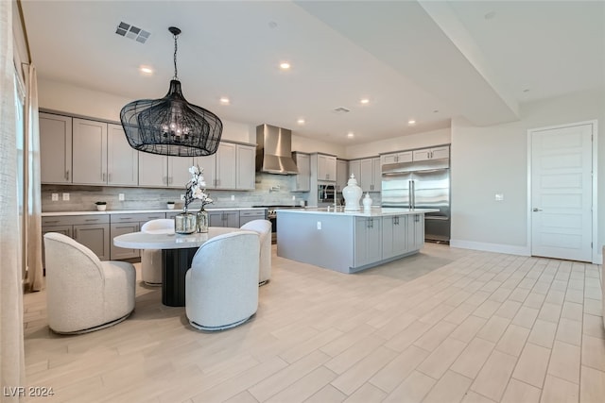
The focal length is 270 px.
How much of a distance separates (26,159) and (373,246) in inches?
177

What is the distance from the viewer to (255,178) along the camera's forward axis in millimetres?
6828

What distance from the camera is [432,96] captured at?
4781 mm

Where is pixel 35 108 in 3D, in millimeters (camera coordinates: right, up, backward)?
(-3203, 1122, -3246)

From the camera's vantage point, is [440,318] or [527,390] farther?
[440,318]

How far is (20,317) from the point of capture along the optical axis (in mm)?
1152

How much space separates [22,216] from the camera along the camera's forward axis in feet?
10.1

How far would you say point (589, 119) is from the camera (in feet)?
14.7

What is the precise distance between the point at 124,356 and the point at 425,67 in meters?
3.88

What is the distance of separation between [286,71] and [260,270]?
272cm

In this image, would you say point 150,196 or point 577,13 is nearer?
point 577,13

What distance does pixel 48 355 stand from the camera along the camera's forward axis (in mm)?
1843

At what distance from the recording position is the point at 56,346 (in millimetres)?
1949

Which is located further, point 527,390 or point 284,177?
point 284,177

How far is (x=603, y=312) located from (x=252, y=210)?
5255 mm

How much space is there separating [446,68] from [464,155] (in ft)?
11.0

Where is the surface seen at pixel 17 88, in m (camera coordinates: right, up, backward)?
(-3.07, 1.22, -2.91)

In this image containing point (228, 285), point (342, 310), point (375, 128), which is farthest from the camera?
point (375, 128)

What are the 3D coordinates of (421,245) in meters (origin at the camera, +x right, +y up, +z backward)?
(2.26, -0.85, -5.16)

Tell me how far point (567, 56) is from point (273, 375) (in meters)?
5.02

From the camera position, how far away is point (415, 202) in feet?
22.0

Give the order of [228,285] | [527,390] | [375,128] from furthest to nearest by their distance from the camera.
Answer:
[375,128], [228,285], [527,390]

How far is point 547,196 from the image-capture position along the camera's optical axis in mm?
4867
